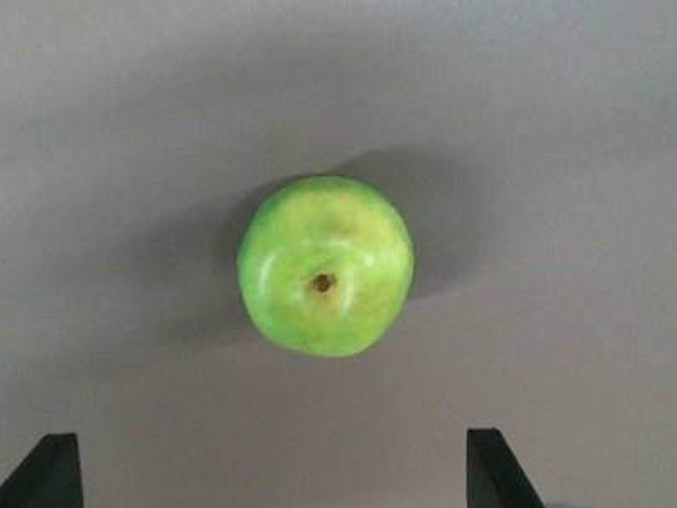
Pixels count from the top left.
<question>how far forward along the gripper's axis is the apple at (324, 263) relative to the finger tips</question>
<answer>0.123 m</answer>
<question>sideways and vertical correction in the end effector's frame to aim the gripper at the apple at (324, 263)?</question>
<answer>0.015 m right and 0.020 m up</answer>
